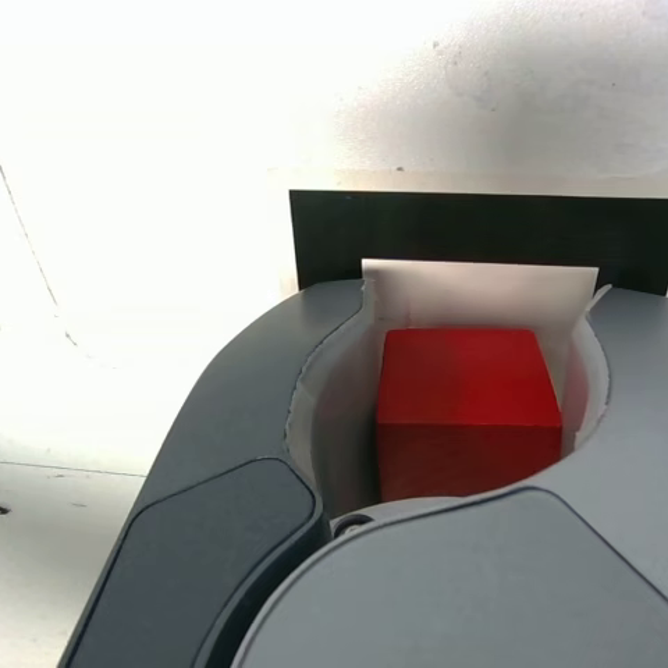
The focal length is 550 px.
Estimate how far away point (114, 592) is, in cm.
6.4
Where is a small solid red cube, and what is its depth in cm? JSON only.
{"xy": [466, 414], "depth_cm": 11.7}
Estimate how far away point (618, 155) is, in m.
0.123
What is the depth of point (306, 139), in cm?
13.1
